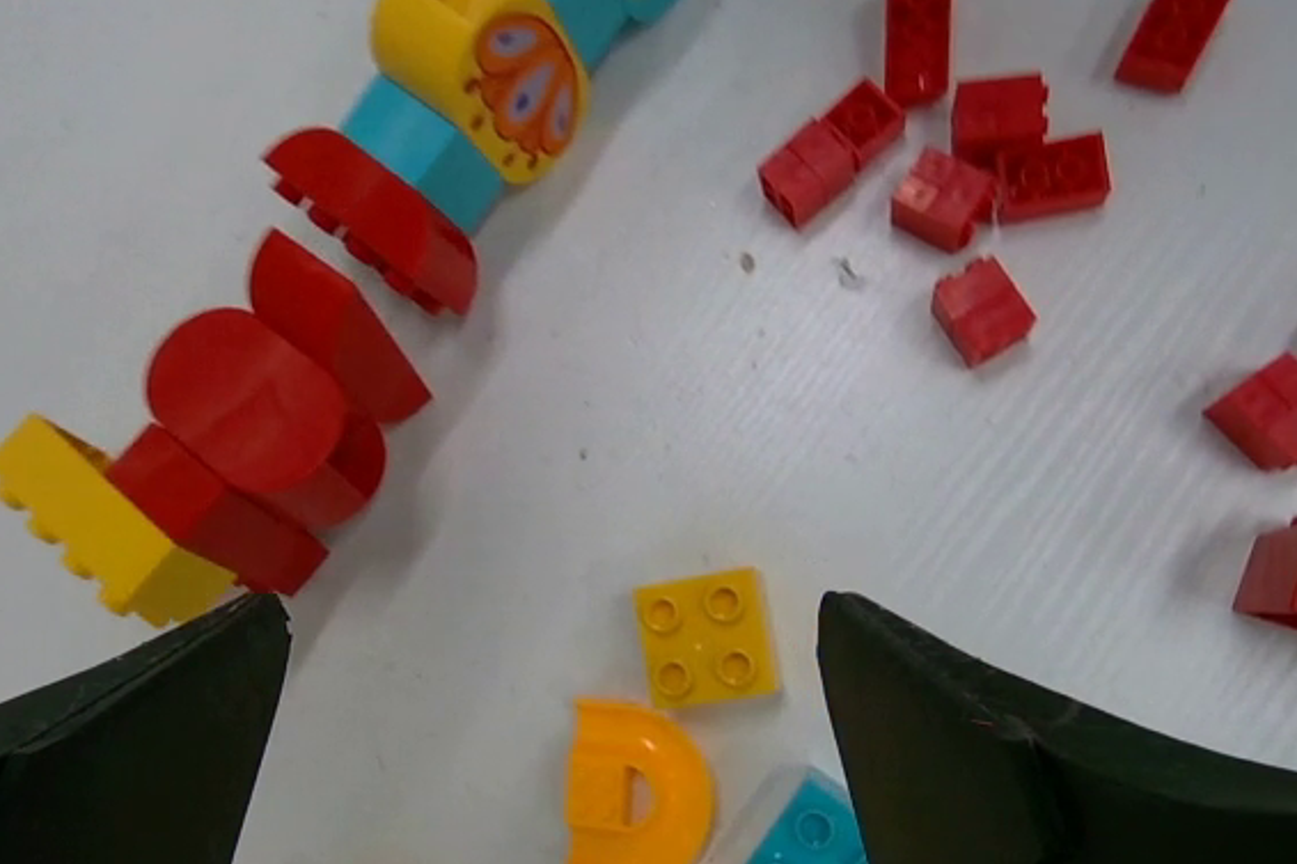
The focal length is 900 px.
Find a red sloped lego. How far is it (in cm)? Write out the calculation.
Location: (1185, 10)
Edges: (1143, 14), (1207, 46)
Apparent size = sqrt((1207 - 1143)^2 + (46 - 14)^2) = 72 px
Actual size: about 1.6 cm
Distance from the camera = focal length * actual size / apparent size = 900 * 1.6 / 72 = 20.0 cm
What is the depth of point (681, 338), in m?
0.252
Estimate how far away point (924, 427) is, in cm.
22.9
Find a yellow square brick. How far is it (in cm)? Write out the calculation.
Location: (702, 626)
Edges: (645, 651), (769, 629)
Apparent size = sqrt((769 - 645)^2 + (651 - 629)^2) = 126 px
Actual size: about 3.1 cm
Distance from the camera = focal length * actual size / apparent size = 900 * 3.1 / 126 = 22.1 cm
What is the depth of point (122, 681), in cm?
10.3
